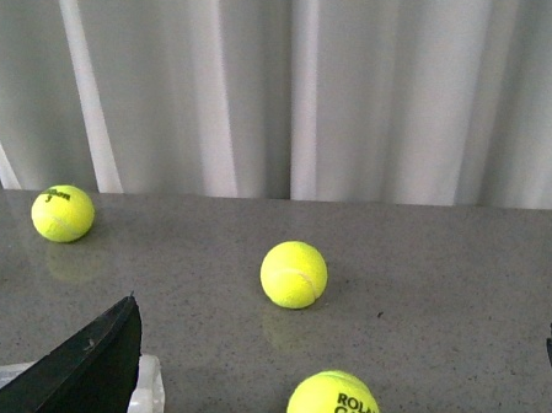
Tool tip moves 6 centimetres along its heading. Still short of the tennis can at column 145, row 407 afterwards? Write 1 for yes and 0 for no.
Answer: 1
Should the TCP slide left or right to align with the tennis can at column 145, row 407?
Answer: left
